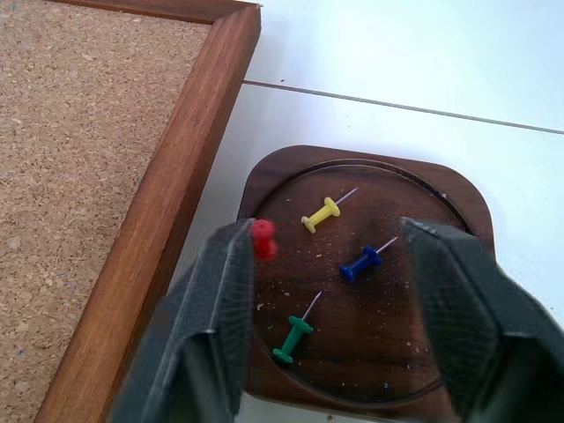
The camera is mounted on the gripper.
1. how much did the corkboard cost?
Can't tell what the corkboard cost from a photo.
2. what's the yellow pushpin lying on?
The yellow pushpin is lying on a dark brown wooden tray.
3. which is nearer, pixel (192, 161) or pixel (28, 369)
Pixel (28, 369).
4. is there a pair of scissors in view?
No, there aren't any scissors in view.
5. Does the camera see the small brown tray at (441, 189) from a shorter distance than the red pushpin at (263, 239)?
No.
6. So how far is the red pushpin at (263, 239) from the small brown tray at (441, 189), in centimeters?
7.8 cm.
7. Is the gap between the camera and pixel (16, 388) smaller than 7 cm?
No.
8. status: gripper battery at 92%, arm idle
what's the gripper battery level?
The gripper battery is at 92%.
